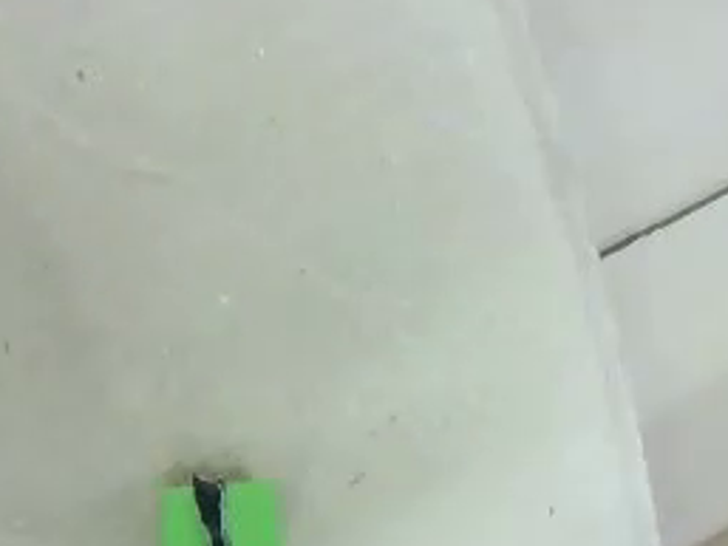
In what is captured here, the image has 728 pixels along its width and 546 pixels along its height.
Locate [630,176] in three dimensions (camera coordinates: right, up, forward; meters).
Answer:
(0.075, 0.027, 0.280)

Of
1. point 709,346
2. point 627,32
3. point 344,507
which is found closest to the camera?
point 344,507

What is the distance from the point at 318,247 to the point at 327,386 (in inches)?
0.85

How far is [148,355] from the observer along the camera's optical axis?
14.2 centimetres

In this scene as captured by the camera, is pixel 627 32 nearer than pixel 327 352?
No

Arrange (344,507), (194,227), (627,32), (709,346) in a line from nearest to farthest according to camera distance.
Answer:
1. (194,227)
2. (344,507)
3. (627,32)
4. (709,346)

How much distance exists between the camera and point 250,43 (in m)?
0.131

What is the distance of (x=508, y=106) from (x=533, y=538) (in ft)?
0.241

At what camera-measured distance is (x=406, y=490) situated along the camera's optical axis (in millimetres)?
160

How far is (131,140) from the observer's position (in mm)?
132

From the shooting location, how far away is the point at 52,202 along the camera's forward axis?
0.132 m

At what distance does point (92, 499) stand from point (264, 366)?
0.034m

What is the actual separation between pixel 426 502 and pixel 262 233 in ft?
0.174

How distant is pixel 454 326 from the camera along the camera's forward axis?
15.1cm

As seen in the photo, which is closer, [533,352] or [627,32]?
[533,352]

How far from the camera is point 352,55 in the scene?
0.135 meters

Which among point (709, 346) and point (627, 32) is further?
point (709, 346)

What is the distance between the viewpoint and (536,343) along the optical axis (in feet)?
0.510

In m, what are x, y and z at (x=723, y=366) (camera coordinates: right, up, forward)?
(0.116, -0.029, 0.314)

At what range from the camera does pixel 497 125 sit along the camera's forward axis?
0.142 metres

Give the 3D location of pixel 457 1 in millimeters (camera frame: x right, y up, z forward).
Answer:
(13, 37, 136)

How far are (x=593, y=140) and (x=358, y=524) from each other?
0.149m

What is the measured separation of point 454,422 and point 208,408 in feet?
0.126
